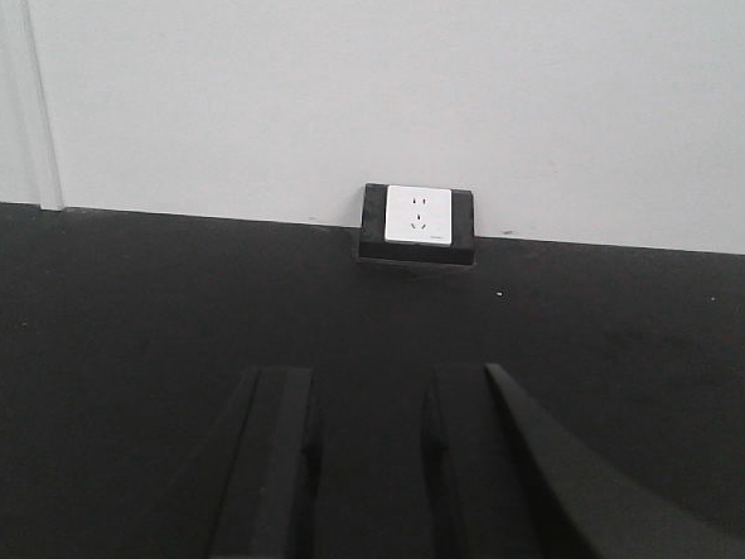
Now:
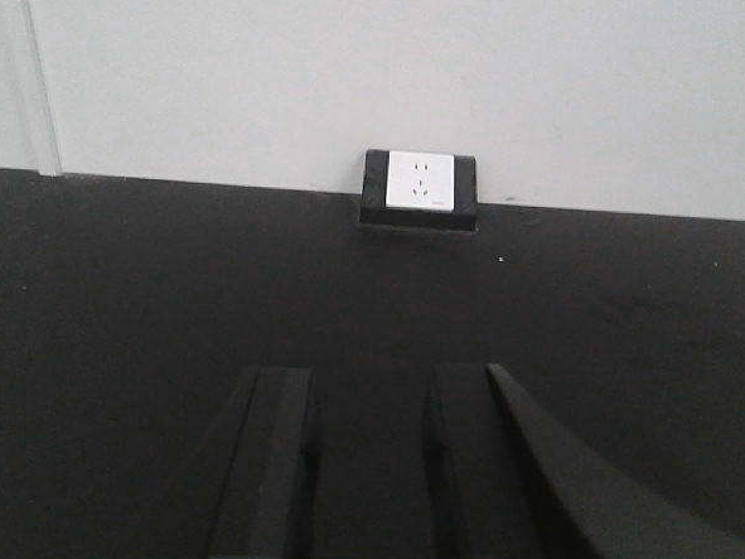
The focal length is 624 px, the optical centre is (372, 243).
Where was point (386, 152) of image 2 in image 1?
[384, 186]
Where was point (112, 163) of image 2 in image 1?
[114, 197]
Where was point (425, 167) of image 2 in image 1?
[423, 201]
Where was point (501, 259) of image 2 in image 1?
[499, 293]
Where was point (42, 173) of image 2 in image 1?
[43, 207]
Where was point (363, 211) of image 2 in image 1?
[362, 244]
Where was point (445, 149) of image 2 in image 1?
[443, 183]
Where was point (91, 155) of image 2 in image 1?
[93, 189]
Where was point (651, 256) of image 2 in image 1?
[649, 291]
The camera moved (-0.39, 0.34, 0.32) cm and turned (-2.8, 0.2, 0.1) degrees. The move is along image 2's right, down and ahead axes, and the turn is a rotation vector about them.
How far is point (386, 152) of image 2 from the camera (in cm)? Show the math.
Match in image 1: (384, 186)
Lens distortion: small
Corrected for the turn = (384, 186) rotated by (2.8, -0.2, -0.1) degrees = (382, 155)
Parallax in x = 382 - 386 = -4 px, too small to triangulate
Depth ≈ 81.7 cm
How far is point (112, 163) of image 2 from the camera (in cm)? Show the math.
Match in image 1: (114, 197)
Lens distortion: small
Corrected for the turn = (114, 197) rotated by (2.8, -0.2, -0.1) degrees = (110, 167)
Parallax in y = 167 - 163 = 4 px, too small to triangulate
Depth ≈ 85.4 cm
